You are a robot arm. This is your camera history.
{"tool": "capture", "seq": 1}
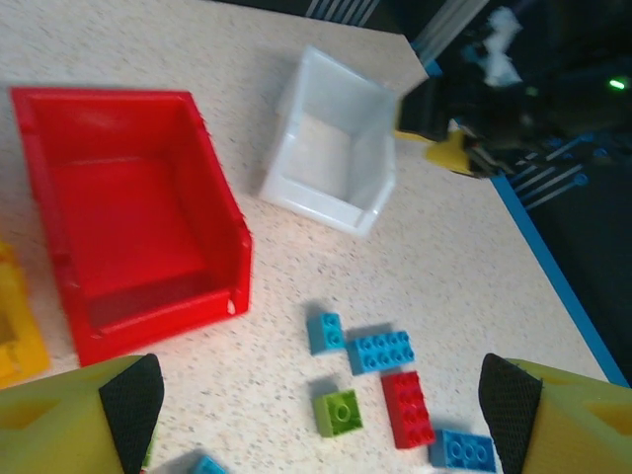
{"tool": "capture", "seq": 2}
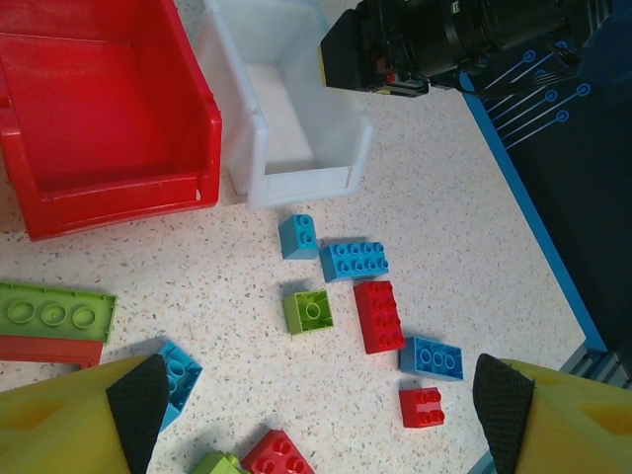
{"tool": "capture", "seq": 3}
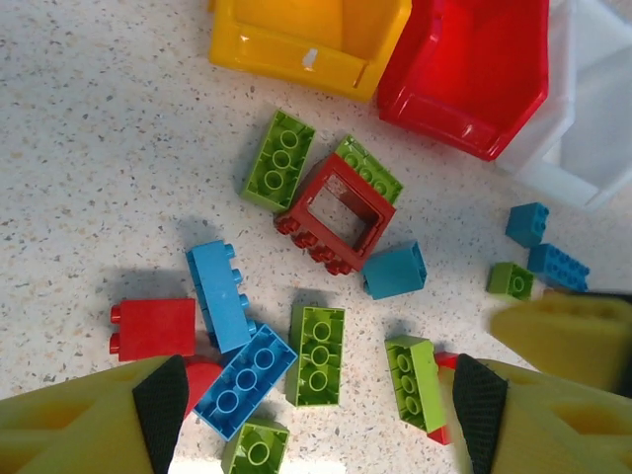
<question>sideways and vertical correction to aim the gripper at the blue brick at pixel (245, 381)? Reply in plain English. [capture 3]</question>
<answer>Getting the TCP in line with the blue brick at pixel (245, 381) takes 1.8 in left and 4.5 in down.</answer>
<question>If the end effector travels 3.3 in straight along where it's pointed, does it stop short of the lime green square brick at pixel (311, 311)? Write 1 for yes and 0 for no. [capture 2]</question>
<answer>1</answer>
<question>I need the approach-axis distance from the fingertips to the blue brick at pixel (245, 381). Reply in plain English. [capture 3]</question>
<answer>Counting only the direction the gripper points, the blue brick at pixel (245, 381) is ahead of the jaw tips by 4.0 in.</answer>
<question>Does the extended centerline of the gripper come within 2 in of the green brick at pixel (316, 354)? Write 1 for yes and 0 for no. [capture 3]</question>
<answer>0</answer>
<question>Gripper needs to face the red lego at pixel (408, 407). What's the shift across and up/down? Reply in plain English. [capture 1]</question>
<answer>In the wrist camera view, aligning the jaws with the red lego at pixel (408, 407) takes a move of 3.2 in right and 8.9 in down.</answer>
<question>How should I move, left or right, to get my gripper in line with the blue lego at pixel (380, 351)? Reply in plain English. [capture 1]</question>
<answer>With respect to the fingers, the blue lego at pixel (380, 351) is located on the right.</answer>
